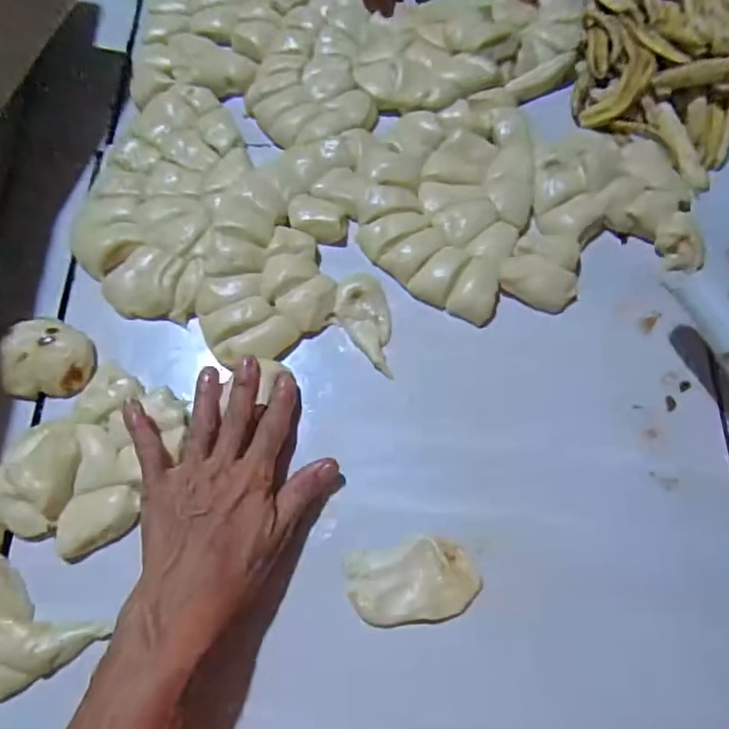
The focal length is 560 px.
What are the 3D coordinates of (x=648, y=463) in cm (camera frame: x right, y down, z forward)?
(20.0, 7.0, 39.8)

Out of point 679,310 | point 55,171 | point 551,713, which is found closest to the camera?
point 551,713

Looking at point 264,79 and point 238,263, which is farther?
point 264,79

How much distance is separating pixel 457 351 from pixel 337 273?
0.369 feet

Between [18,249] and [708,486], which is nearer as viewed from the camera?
[708,486]

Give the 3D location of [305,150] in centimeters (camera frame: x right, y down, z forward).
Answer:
(-5.0, -18.0, 47.5)

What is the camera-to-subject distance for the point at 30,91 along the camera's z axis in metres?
0.468

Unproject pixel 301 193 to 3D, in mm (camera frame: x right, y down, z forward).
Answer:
(-52, -140, 462)

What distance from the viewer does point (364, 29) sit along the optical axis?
531 millimetres

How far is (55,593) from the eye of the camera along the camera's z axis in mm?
394

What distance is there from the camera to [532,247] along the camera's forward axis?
17.36 inches

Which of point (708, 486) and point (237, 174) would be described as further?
point (237, 174)

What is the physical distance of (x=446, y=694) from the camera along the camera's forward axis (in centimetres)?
40.3

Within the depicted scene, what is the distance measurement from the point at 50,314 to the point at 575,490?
42.2 cm

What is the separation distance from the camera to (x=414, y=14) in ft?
1.766

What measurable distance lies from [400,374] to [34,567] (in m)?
0.291

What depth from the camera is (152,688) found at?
11.07 inches

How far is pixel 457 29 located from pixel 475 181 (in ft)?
0.499

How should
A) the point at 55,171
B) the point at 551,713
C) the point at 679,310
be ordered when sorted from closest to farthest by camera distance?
1. the point at 551,713
2. the point at 679,310
3. the point at 55,171

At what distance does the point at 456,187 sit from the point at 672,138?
193 millimetres

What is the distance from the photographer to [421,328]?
434 millimetres

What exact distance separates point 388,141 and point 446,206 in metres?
0.079

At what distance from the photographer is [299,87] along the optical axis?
50.8 cm
